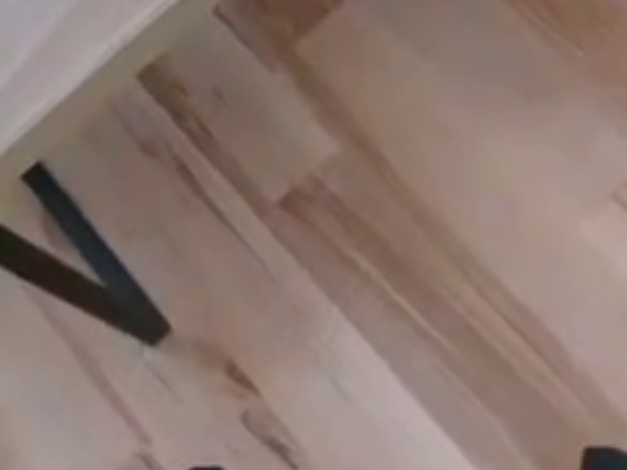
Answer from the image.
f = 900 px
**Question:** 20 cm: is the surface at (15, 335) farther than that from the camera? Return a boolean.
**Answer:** True

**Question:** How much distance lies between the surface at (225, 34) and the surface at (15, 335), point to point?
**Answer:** Estimated: 15.8 cm.

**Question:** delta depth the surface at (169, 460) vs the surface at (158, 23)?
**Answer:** 11.1 cm farther.

